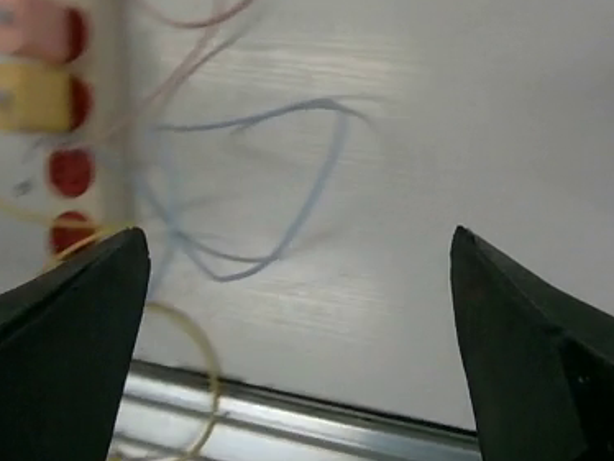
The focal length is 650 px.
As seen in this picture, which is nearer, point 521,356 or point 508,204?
point 521,356

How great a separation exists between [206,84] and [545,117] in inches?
8.38

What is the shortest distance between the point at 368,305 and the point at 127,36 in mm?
244

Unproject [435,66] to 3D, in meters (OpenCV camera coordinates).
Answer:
(0.075, -0.096, 0.369)

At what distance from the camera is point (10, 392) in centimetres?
8.9

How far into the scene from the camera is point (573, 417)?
0.078 meters

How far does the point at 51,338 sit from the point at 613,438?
0.078 m

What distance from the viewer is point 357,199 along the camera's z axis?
1.284 feet

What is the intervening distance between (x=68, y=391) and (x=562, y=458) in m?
0.075

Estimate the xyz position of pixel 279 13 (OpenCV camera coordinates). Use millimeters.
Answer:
(-17, -137, 398)

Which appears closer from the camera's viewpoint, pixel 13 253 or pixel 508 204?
pixel 508 204

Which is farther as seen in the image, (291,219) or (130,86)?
(130,86)

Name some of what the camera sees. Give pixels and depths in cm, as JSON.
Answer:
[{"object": "power strip", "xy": [76, 87], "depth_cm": 41.6}, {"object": "pink plug", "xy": [22, 18], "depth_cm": 37.4}, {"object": "yellow plug", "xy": [27, 95], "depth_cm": 38.1}]

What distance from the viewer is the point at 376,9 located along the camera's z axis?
37.7 centimetres

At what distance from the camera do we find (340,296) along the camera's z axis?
0.400 m

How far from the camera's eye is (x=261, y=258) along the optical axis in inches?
16.34

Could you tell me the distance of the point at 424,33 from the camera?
37.0 cm

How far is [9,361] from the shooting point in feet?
0.289
